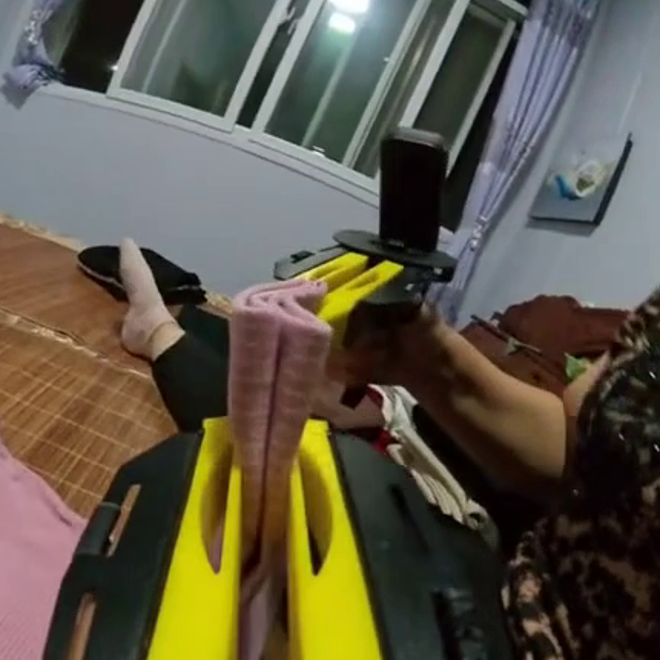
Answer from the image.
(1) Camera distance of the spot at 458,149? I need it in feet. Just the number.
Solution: 7.6
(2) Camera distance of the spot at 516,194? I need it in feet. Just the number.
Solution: 7.5
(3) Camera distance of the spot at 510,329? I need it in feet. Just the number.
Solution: 6.0
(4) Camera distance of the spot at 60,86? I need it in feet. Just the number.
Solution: 6.6
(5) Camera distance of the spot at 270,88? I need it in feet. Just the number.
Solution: 7.2
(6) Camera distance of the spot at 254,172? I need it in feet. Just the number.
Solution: 7.2
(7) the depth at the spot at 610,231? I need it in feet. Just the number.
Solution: 5.3
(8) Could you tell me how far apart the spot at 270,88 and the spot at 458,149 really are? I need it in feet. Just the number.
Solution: 3.4
